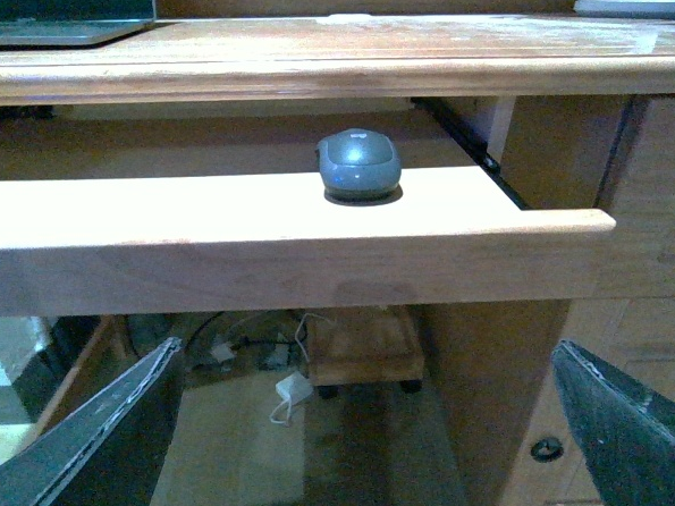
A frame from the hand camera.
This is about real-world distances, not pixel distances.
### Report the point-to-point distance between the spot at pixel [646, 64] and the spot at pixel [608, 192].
approx 0.108 meters

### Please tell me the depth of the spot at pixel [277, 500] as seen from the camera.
It's about 0.809 meters away.

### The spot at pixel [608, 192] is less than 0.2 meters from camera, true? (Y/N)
N

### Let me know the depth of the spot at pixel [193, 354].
I'd estimate 1.022 meters.

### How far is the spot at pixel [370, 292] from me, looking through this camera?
Roughly 0.260 meters from the viewpoint.

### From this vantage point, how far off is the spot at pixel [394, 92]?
Roughly 0.337 meters from the viewpoint.

